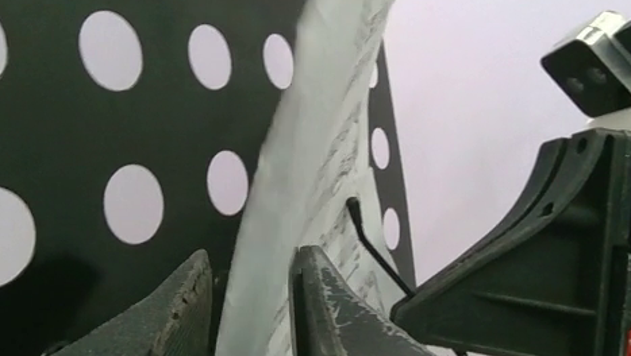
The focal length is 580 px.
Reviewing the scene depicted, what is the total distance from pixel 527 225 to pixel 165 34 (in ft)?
0.539

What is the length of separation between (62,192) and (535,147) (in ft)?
1.763

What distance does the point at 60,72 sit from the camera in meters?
0.134

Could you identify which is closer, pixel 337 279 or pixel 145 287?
pixel 337 279

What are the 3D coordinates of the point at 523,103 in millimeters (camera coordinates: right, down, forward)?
(208, -75, 589)

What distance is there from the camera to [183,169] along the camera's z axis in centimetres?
17.6

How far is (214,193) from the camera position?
0.191 meters

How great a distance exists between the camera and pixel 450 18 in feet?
1.982

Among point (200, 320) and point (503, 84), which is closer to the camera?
point (200, 320)

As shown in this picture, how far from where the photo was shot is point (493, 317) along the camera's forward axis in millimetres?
243

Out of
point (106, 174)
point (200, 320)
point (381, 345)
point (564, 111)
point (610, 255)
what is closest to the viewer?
point (381, 345)

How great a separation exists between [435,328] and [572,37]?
0.497ft

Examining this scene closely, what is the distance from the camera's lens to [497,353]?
0.242 meters

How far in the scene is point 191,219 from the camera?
0.179m

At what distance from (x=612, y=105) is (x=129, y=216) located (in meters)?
0.231

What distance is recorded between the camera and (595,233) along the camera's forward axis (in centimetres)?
24.1

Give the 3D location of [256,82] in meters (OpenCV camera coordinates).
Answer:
(-0.023, -0.036, 0.216)

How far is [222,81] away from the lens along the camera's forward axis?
0.645ft

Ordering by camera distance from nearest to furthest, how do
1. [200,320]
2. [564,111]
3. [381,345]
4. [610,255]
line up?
1. [381,345]
2. [200,320]
3. [610,255]
4. [564,111]

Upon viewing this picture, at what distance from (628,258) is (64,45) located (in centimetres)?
21.3

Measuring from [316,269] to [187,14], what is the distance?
0.098m

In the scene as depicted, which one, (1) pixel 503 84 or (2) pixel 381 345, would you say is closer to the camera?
(2) pixel 381 345

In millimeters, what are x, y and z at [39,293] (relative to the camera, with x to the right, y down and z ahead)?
(-60, 25, 124)
